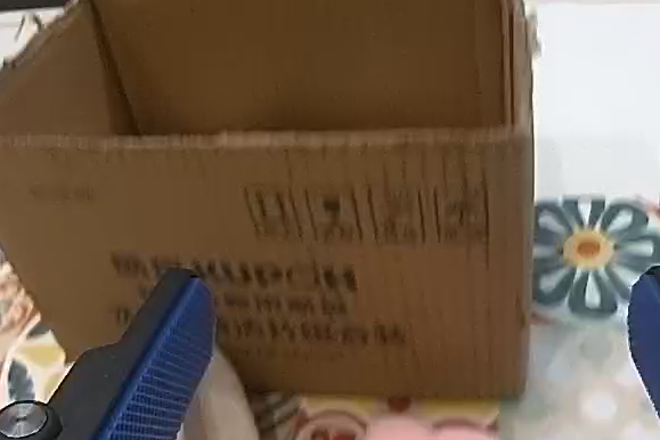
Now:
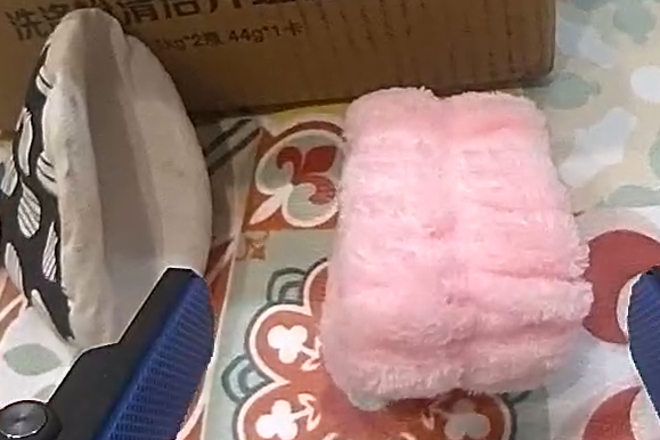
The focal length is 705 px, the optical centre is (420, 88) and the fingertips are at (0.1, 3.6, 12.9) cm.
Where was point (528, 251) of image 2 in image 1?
out of view
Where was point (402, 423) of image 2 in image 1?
out of view
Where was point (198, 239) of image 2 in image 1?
out of view
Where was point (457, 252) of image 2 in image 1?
out of view
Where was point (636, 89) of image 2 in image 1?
[586, 410]
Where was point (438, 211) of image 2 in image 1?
out of view
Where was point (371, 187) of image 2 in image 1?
out of view
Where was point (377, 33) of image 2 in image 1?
[394, 365]
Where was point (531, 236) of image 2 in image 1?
out of view
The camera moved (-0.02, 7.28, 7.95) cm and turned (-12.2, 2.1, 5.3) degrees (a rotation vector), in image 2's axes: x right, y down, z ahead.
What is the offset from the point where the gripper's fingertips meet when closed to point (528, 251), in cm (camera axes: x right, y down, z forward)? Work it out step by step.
Same point in image 1: out of view, so can't triangulate
Depth by eye ≈ 14.2 cm
Right of the camera = (x − centre x) × depth ÷ focal length = (528 − 420) × 14.2 ÷ 705 = 2.2 cm
Down from the camera = (y − centre y) × depth ÷ focal length = (251 − 88) × 14.2 ÷ 705 = 3.3 cm
From the fingertips = (right, down, depth) − fingertips = (2.2, 3.3, 14.2) − (0.1, 3.6, 12.9) = (2.1, -0.3, 1.3) cm
Would the fingertips close on that exact spot? maybe
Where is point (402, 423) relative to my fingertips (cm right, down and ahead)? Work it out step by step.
Same point in image 1: out of view, so can't triangulate
Depth by eye ≈ 16.6 cm
Right of the camera ≈ -0.4 cm
Down from the camera ≈ 8.6 cm
From the fingertips = (right, down, depth) − fingertips = (-0.4, 8.6, 16.6) − (0.1, 3.6, 12.9) = (-0.5, 5.0, 3.7) cm
Would the fingertips close on that exact spot? no
